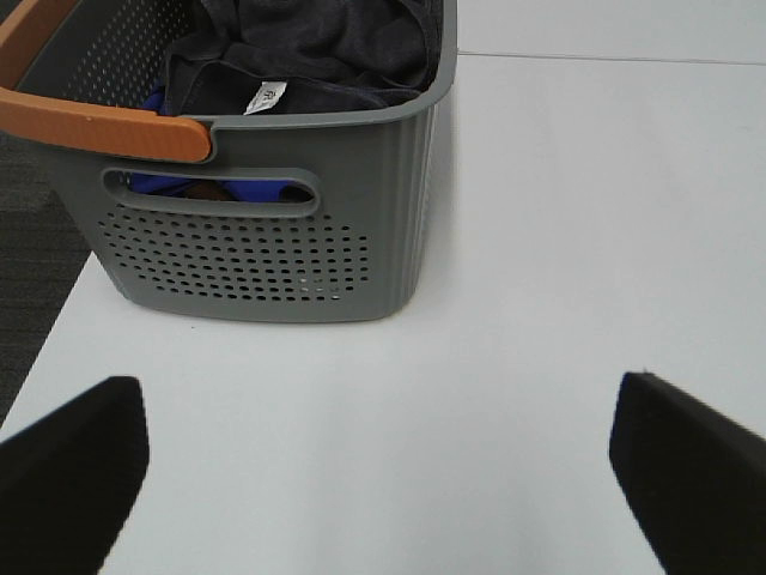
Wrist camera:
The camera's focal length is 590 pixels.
L/R offset to the basket near <333, 256> from the tips, in centimetres?
2.7 cm to the left

If we only count the gripper's forward direction, how far is the basket near <333, 256> from the fingertips, in centimetres?
25.3 cm

